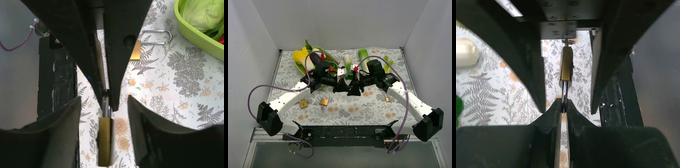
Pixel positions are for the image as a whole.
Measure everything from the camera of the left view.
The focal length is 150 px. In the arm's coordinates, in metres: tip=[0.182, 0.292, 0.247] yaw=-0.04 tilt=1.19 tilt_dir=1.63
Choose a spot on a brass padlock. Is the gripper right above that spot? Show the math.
Brass padlock: at (105, 140)
Going straight down, the gripper lands at: (104, 99)
Gap right in the image ≈ 0.011 m
Gap up in the image ≈ -0.036 m
Image right, in the arm's axes = (cos(yaw), sin(yaw)) = (cos(-0.04), sin(-0.04)) = (0.999, -0.040)
Image up, in the arm's axes = (-sin(yaw), cos(yaw)) = (0.040, 0.999)
Move = gap right · image right + gap up · image up = 0.011 · (0.999, -0.040) + (-0.036) · (0.040, 0.999) = (0.010, -0.036) m
New position = tip + move = (0.182, 0.292) + (0.010, -0.036) = (0.192, 0.256) m
Length of the move = √(0.010² + (-0.036)²) = 0.037 m
Lined up (within 0.02 m)? 0.037 ≥ 0.02, so no
